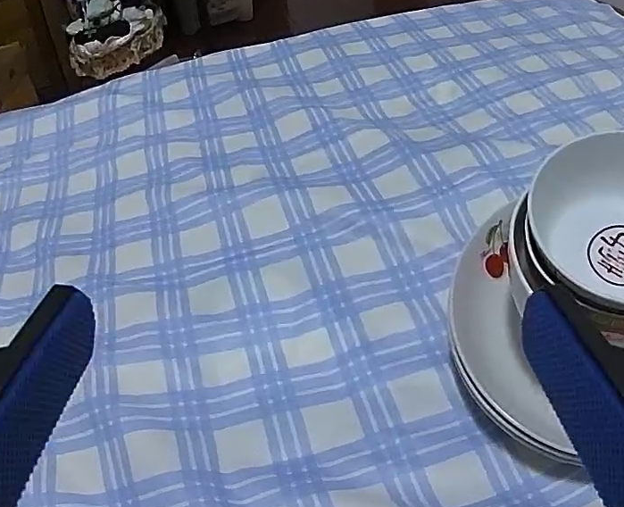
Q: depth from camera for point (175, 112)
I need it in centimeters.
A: 51.5 cm
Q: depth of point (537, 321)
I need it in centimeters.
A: 10.7 cm
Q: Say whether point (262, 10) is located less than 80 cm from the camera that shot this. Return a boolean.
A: false
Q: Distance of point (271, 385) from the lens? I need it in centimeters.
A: 31.1 cm
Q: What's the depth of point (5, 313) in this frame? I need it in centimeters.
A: 35.8 cm
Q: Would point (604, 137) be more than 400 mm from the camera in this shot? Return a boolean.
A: false
